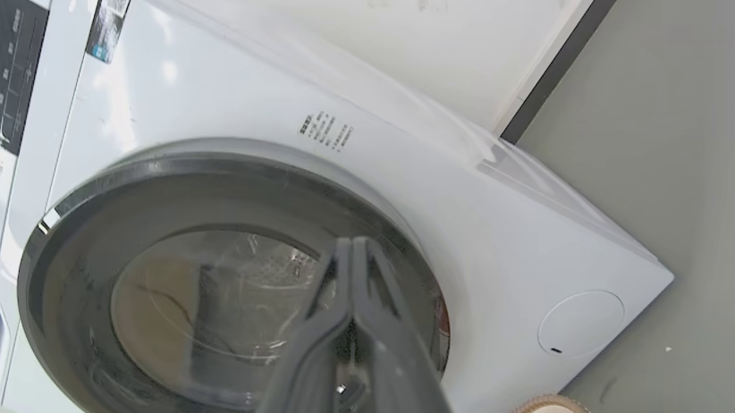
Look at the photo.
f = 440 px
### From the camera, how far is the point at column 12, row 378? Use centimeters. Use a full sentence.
The z-distance from the camera to the point at column 12, row 378 is 54.2 cm.

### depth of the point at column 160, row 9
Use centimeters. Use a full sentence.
The camera is separated from the point at column 160, row 9 by 37.4 cm.

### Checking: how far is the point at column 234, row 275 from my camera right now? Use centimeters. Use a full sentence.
The distance between the lens and the point at column 234, row 275 is 54.2 cm.

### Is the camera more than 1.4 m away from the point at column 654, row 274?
No

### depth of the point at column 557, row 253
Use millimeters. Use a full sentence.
The point at column 557, row 253 is at a depth of 521 mm.

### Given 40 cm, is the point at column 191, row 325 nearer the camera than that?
No

